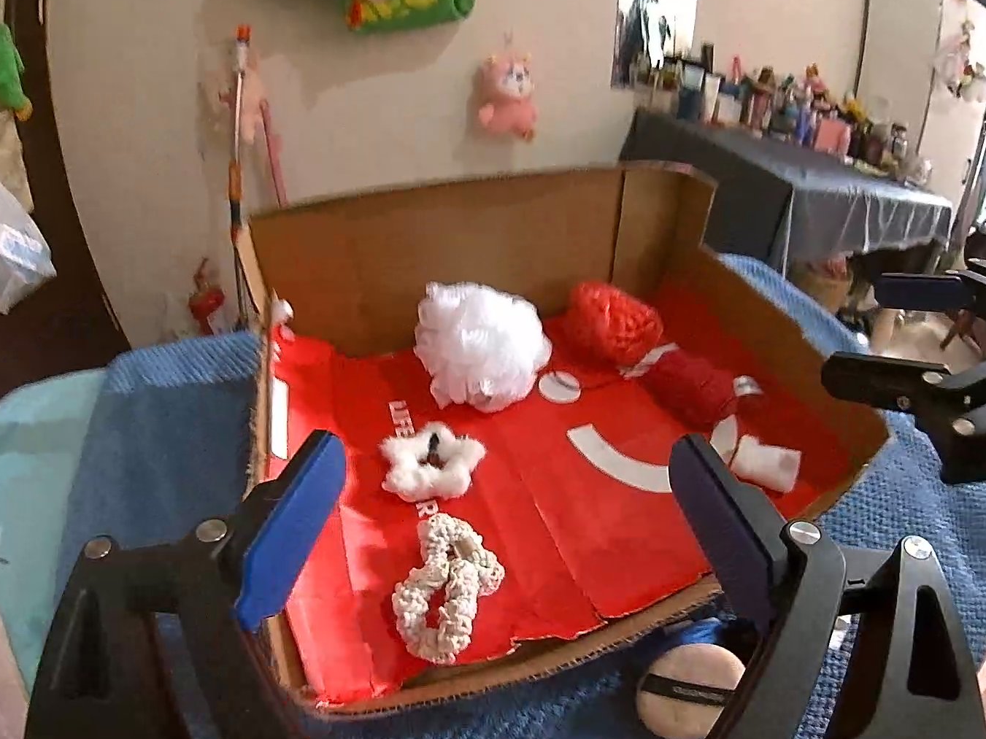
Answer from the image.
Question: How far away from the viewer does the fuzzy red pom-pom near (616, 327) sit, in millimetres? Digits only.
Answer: 327

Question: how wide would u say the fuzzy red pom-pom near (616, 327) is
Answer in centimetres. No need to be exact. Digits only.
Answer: 8

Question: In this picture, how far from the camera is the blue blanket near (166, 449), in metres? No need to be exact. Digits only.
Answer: 0.25

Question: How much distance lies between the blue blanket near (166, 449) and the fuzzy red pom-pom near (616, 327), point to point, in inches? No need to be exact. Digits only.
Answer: 14

